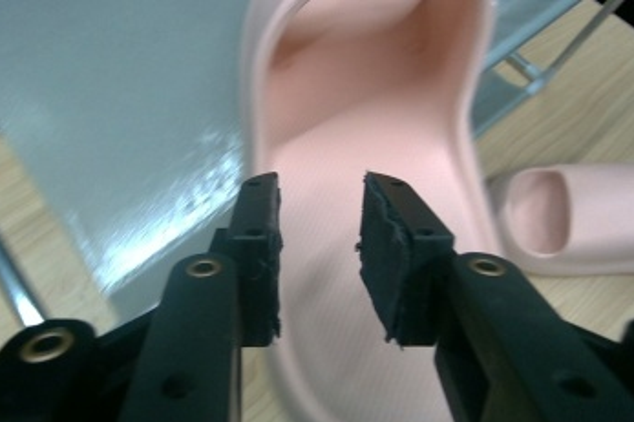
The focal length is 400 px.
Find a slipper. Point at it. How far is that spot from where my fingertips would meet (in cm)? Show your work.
Where the fingertips would meet: pixel (311, 202), depth ≈ 10.8 cm
Slipper: pixel (589, 220), depth ≈ 32.1 cm
Forward = object depth - fingertip depth = 32.1 - 10.8 = 21.3 cm
Right of the fingertips ≈ 23.6 cm
Down from the fingertips ≈ 0.5 cm
Total distance = sqrt(forward^2 + right^2 + down^2) = sqrt(21.3^2 + 23.6^2 + 0.5^2) = 31.8 cm
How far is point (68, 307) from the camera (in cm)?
34.4
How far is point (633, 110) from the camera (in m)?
0.43
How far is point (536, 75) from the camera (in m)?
0.44
